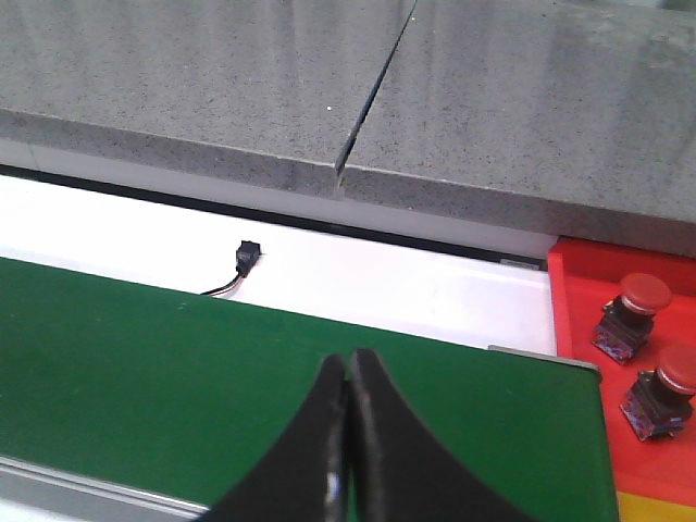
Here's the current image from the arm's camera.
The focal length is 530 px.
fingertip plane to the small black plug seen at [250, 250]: 40 cm.
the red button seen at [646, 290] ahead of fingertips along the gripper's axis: 29 cm.
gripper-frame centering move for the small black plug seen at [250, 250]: 10 cm left and 12 cm down.
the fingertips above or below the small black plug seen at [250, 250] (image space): Below.
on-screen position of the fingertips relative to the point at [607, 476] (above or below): Above.
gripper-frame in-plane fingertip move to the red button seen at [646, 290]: 23 cm right and 11 cm down.
